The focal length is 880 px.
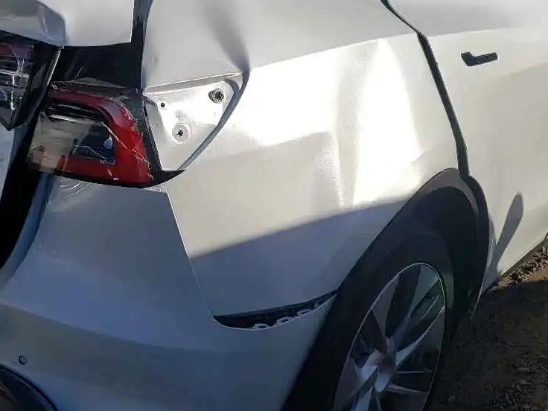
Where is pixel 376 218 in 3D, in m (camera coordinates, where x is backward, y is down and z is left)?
(-1.94, 0.03, -0.22)

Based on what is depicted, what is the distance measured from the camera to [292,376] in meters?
1.85

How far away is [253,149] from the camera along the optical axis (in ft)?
5.47

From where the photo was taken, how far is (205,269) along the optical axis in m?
1.63

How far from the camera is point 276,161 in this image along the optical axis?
1711 mm

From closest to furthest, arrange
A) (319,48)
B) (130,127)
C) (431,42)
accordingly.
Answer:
(130,127)
(319,48)
(431,42)

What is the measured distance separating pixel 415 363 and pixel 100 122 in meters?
1.27

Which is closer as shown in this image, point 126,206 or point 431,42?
point 126,206

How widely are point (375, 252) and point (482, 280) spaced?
83 centimetres

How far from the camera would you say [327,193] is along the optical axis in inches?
71.5

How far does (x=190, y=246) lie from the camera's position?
1.60 metres

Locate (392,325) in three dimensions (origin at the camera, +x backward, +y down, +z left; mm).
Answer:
(-2238, 287, -282)

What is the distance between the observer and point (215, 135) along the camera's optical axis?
5.29ft

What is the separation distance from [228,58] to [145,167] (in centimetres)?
27

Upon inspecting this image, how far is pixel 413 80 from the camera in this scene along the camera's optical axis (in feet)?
6.67

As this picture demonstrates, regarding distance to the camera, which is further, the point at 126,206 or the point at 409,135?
the point at 409,135

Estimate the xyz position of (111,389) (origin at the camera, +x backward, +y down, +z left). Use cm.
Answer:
(-166, 34, 30)

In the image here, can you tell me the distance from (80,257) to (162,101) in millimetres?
322

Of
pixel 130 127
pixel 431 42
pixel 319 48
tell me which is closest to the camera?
pixel 130 127

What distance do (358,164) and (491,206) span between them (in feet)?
2.44

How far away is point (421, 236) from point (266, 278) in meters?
0.58

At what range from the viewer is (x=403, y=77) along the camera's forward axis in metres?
2.01

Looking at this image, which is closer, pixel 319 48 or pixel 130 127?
pixel 130 127
